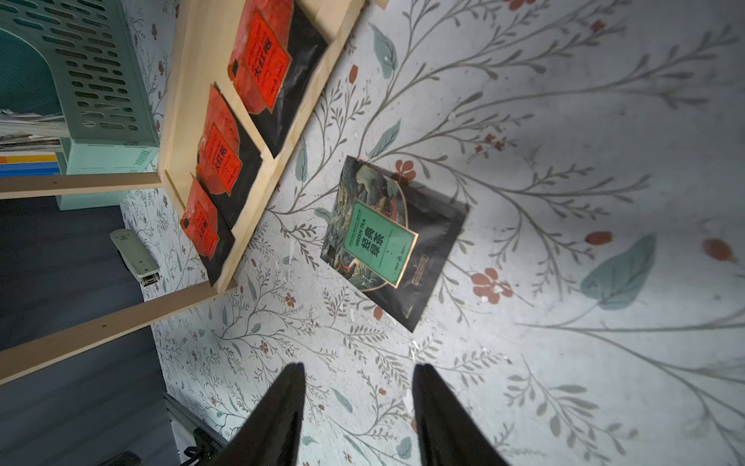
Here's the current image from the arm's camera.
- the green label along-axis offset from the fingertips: 3.4 in
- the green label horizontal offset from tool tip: Right 0.4 in
